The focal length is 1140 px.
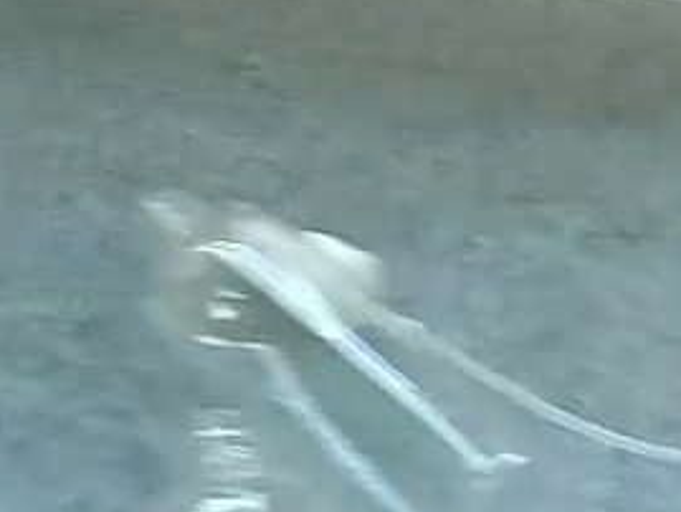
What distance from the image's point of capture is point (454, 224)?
33.2cm

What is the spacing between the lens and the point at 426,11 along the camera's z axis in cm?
42.6

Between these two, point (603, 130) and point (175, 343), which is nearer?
point (175, 343)

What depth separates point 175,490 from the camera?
0.24 metres

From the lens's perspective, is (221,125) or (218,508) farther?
(221,125)

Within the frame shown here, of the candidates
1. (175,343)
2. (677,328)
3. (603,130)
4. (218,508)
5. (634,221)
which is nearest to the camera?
(218,508)

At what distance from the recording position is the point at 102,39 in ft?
1.24

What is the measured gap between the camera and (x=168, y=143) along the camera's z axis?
33.9cm

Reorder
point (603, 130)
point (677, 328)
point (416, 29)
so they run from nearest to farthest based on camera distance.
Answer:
point (677, 328)
point (603, 130)
point (416, 29)

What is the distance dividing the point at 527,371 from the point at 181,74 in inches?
6.01

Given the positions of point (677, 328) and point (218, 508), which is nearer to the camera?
point (218, 508)

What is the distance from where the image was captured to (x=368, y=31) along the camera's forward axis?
408 millimetres

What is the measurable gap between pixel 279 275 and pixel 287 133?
0.09 metres

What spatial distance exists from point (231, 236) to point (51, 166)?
0.06 meters

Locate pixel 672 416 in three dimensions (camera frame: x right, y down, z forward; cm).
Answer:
(8.0, 3.9, 28.7)

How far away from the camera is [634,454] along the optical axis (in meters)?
0.28

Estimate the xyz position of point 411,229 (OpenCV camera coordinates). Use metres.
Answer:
(0.020, -0.007, 0.327)

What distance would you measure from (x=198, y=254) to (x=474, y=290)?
0.07 meters

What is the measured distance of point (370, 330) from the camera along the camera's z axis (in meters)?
0.29

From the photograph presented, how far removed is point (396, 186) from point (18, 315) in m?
0.12

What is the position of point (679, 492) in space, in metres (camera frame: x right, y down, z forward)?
(0.077, 0.054, 0.268)

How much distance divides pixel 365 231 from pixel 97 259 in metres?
0.08

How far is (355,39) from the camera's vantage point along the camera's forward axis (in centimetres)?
40.4
